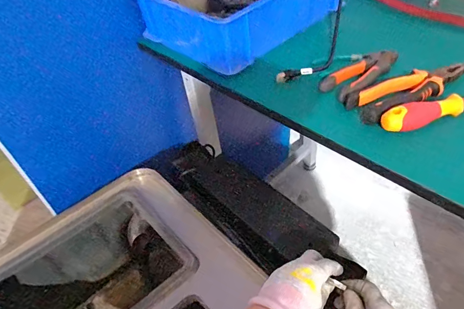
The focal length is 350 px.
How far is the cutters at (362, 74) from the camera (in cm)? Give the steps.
Edge pixels: (325, 92), (390, 51)
Real size ≈ 11.6 cm
Size in the image = sqrt((390 - 325)^2 + (92 - 51)^2) = 77 px
Distance = focal length * real size / size in the image = 350 * 11.6 / 77 = 52.7 cm
